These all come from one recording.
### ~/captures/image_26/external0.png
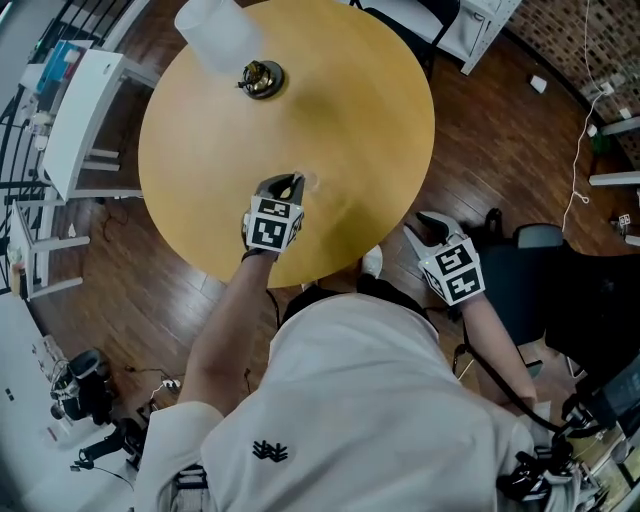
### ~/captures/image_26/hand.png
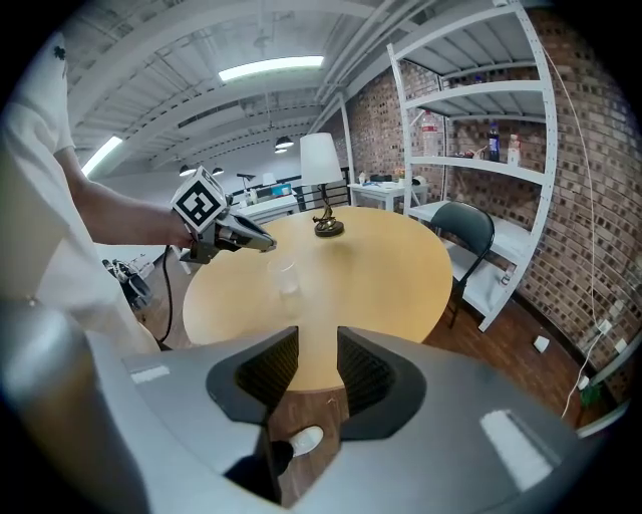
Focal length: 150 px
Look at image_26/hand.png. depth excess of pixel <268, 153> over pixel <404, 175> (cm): 413.3
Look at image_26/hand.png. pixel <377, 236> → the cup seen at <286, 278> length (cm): 38.1
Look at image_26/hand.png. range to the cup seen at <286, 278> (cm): 34.0
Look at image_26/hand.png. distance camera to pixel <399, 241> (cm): 49.2
